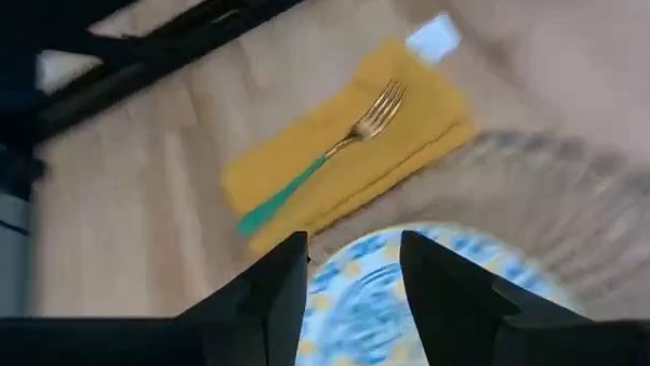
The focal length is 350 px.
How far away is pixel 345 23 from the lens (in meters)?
0.42

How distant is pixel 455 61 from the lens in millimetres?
357

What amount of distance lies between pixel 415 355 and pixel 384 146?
17.0 centimetres

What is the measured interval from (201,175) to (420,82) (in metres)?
0.24

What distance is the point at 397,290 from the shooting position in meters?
0.27

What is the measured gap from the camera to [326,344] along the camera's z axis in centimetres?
26.4

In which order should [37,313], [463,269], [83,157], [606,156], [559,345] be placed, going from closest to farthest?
[559,345] → [463,269] → [606,156] → [37,313] → [83,157]

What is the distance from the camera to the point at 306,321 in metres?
0.27

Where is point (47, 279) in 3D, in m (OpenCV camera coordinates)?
(-0.294, 0.102, 0.364)

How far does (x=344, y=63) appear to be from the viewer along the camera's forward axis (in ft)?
1.28

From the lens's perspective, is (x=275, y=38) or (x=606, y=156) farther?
(x=275, y=38)

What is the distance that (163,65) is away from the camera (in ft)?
1.49

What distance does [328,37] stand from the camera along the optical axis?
41.4 cm

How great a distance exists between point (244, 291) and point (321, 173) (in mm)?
260

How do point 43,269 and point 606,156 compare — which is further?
point 43,269

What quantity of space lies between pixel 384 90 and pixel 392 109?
0.076ft

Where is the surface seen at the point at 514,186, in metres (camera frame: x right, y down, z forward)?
(0.156, 0.003, 0.289)

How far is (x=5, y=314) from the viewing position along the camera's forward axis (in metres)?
0.35

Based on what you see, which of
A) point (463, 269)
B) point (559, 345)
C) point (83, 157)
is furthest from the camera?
point (83, 157)

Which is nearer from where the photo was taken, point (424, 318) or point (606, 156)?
point (424, 318)

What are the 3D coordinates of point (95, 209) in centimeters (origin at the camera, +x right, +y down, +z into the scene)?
(-25.8, 3.0, 38.9)

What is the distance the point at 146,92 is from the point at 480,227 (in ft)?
1.40

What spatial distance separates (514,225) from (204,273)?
270mm
